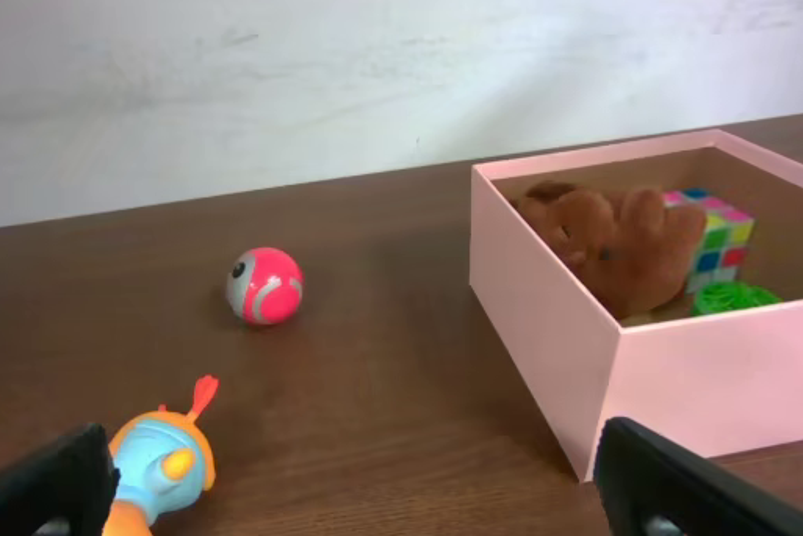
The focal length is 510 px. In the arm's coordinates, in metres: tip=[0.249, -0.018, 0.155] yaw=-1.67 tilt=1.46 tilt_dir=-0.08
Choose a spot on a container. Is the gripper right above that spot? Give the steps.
Container: pixel (672, 375)
Going straight down, the gripper lands: below the picture
Error right in the picture: about 0.129 m
Error up in the picture: about 0.102 m
Picture right, in the arm's axes = (cos(yaw), sin(yaw)) = (cos(-1.67), sin(-1.67)) = (-0.099, -0.995)
Picture up, in the arm's axes = (-sin(yaw), cos(yaw)) = (0.995, -0.099)
Move = error right * picture right + error up * picture up = 0.129 * (-0.099, -0.995) + 0.102 * (0.995, -0.099) = (0.089, -0.138) m
New position = tip + move = (0.249, -0.018) + (0.089, -0.138) = (0.338, -0.156) m
Length of the move = sqrt(0.089^2 + (-0.138)^2) = 0.164 m
Lined up (within 0.02 m)? 0.164 >= 0.02, so no
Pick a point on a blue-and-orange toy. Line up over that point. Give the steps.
Blue-and-orange toy: pixel (155, 470)
Going straight down, the gripper lands: below the picture
Error right in the picture: about -0.110 m
Error up in the picture: about 0.088 m
Picture right, in the arm's axes = (cos(yaw), sin(yaw)) = (cos(-1.67), sin(-1.67)) = (-0.099, -0.995)
Picture up, in the arm's axes = (-sin(yaw), cos(yaw)) = (0.995, -0.099)
Move = error right * picture right + error up * picture up = -0.110 * (-0.099, -0.995) + 0.088 * (0.995, -0.099) = (0.098, 0.101) m
New position = tip + move = (0.249, -0.018) + (0.098, 0.101) = (0.347, 0.083) m
Length of the move = sqrt(0.098^2 + 0.101^2) = 0.141 m
Lined up already (within 0.02 m)? 0.141 >= 0.02, so no
